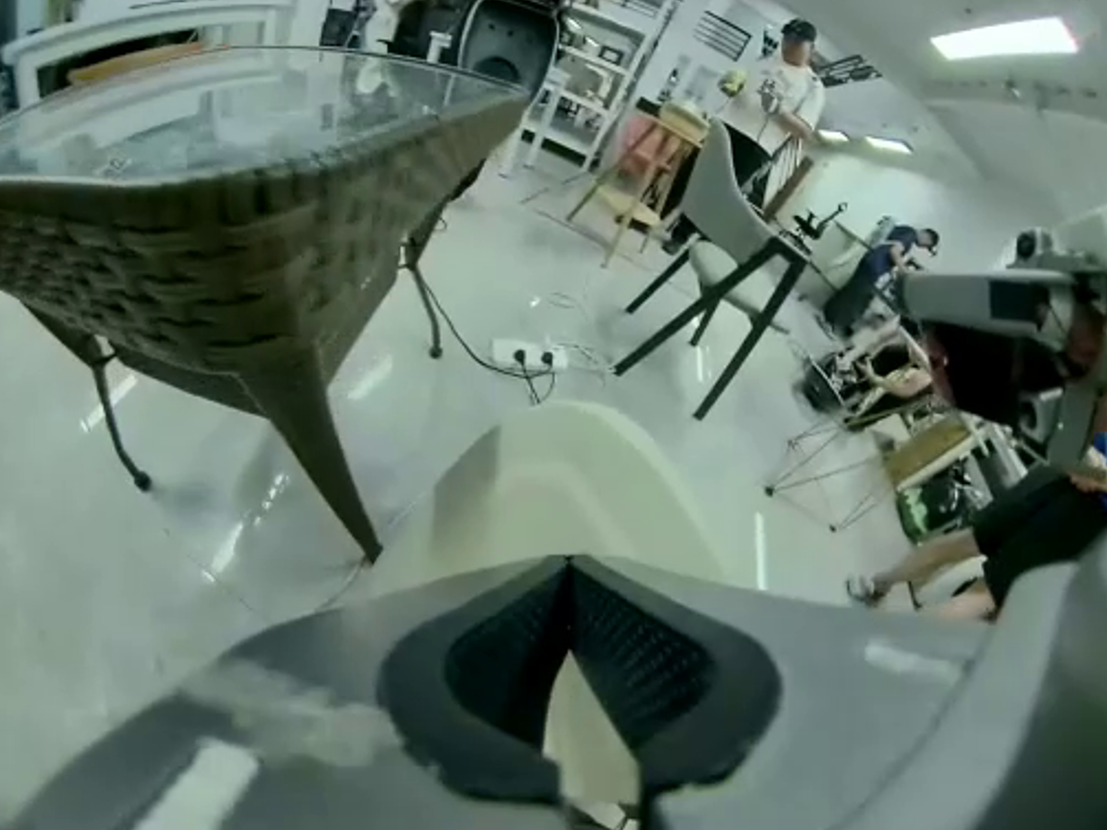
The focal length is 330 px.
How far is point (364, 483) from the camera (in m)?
0.594
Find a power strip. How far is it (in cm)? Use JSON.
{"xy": [507, 348], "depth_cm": 92.8}
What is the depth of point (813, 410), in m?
1.543
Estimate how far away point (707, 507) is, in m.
0.878
